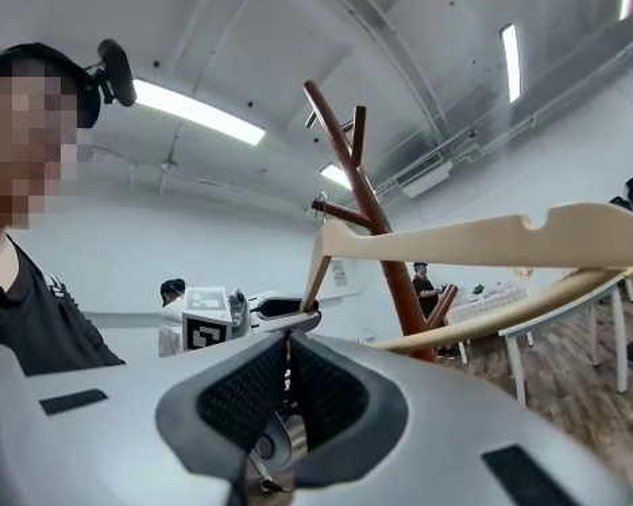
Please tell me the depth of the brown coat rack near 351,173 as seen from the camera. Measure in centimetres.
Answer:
32.3 cm.
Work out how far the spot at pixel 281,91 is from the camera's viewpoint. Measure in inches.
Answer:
70.6 in.
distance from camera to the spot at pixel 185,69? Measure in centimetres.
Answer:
119.3 cm.
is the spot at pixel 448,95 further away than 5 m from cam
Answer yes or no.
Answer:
No.
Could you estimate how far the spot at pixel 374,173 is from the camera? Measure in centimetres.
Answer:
359.1 cm.
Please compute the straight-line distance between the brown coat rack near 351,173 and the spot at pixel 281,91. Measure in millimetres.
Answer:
2234 mm.
